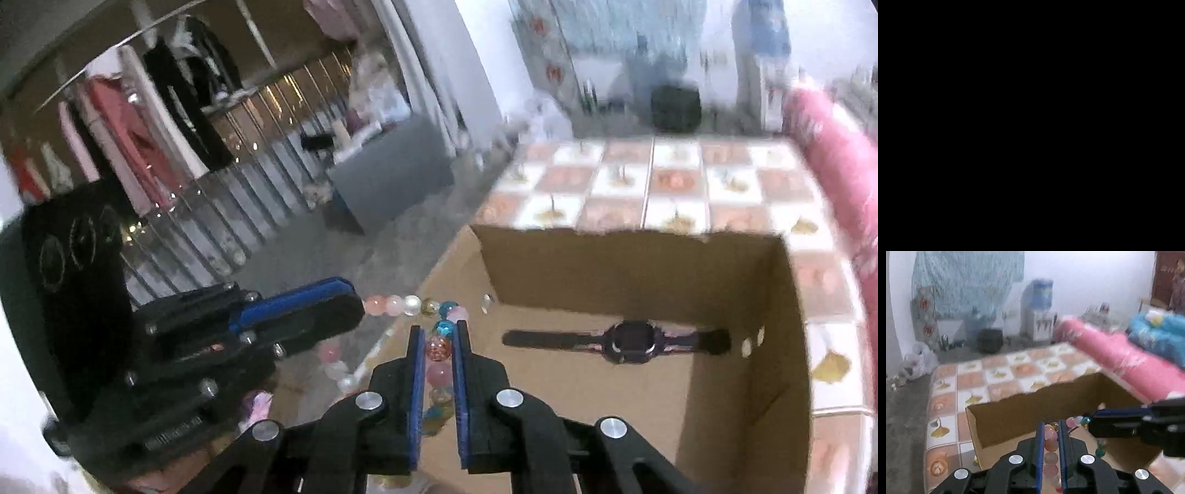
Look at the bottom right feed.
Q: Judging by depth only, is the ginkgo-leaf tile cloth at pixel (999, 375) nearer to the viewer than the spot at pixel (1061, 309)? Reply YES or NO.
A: YES
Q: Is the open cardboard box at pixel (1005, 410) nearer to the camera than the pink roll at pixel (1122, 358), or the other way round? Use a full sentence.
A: Between the pink roll at pixel (1122, 358) and the open cardboard box at pixel (1005, 410), the one that comes first in depth is the open cardboard box.
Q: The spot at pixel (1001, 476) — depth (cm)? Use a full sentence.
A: The distance between the lens and the spot at pixel (1001, 476) is 6.5 cm.
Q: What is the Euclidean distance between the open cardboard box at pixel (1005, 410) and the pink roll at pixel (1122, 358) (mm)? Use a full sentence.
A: Between the open cardboard box at pixel (1005, 410) and the pink roll at pixel (1122, 358), the distance is 502 mm.
